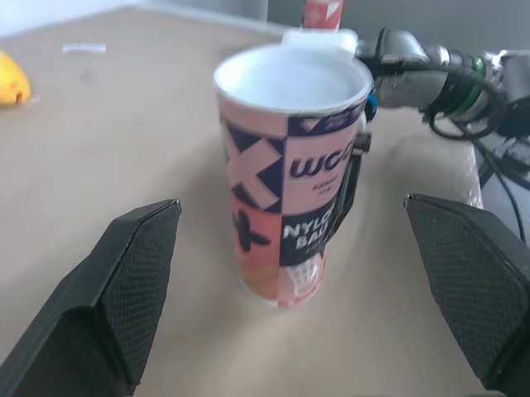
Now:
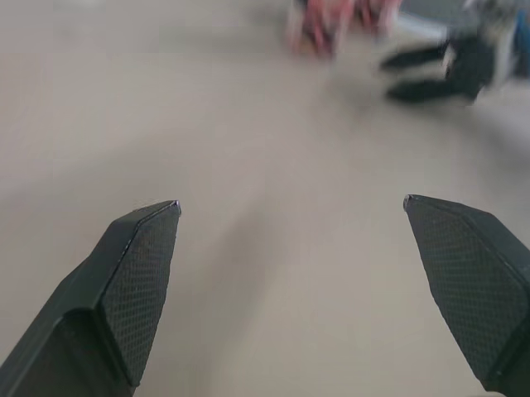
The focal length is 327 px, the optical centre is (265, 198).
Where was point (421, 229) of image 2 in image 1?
on the gripper
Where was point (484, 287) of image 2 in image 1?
on the gripper
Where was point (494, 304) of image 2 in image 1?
on the gripper
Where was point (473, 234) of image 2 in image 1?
on the gripper
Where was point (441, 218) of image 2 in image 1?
on the gripper
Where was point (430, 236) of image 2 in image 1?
on the gripper
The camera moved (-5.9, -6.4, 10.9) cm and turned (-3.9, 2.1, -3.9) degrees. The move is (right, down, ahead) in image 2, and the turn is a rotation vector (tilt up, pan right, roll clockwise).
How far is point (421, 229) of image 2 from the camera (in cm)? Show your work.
Match in image 1: it moves with the camera, so can't triangulate
Estimated depth ≈ 9.2 cm
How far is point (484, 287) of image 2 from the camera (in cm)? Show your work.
Match in image 1: it moves with the camera, so can't triangulate
Estimated depth ≈ 6.5 cm
